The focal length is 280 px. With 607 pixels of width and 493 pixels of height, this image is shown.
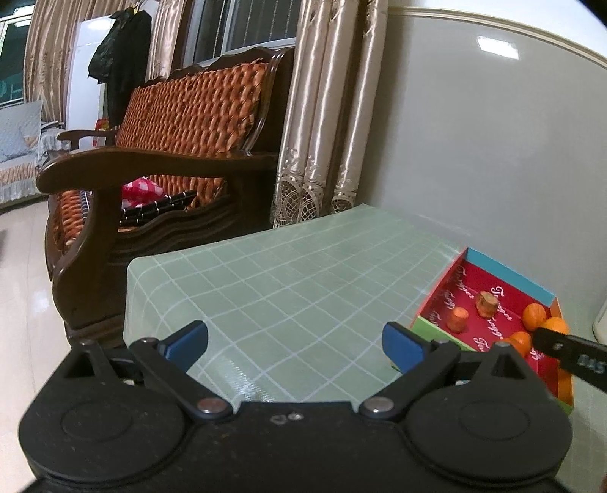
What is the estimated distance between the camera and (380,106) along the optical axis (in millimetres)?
607

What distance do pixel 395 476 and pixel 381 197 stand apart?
2.259ft

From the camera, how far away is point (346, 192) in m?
0.645

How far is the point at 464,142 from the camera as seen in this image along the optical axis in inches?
19.52

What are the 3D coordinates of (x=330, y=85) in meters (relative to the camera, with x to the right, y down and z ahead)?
(0.070, -0.368, 0.528)

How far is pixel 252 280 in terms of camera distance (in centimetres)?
30.5

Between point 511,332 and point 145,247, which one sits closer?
point 511,332

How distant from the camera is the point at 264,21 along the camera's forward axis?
88.9cm

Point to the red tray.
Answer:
(448, 280)

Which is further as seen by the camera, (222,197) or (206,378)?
(222,197)

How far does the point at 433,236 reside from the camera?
547 mm

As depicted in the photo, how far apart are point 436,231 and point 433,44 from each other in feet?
1.487

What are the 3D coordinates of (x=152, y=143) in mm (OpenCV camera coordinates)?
(-666, -514, 1097)

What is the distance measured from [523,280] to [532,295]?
1.06 inches

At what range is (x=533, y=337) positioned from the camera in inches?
10.51

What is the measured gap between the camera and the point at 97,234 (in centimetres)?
46.3

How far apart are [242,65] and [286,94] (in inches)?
8.72

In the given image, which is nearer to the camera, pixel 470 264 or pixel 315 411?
pixel 315 411
